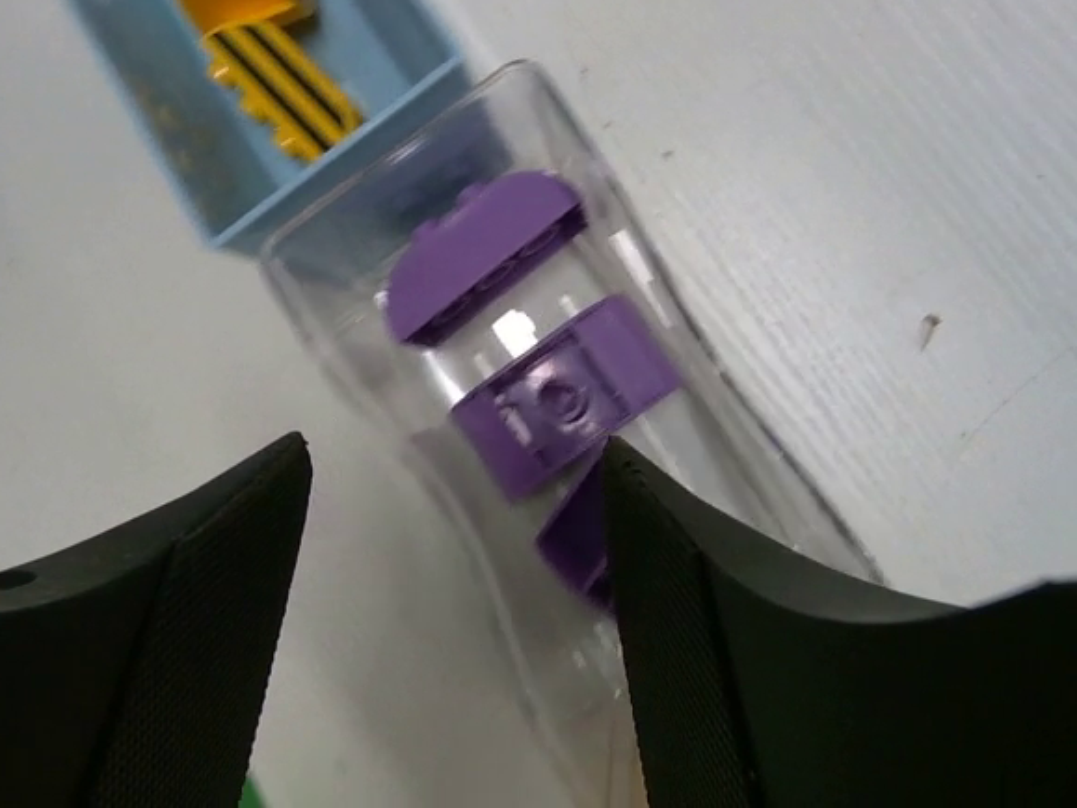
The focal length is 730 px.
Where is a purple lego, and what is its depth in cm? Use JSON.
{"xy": [464, 259], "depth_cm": 19.6}
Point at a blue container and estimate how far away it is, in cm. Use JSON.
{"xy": [376, 40], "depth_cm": 23.6}
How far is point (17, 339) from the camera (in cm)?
26.6
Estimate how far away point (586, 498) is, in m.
0.185
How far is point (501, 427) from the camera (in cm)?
20.4
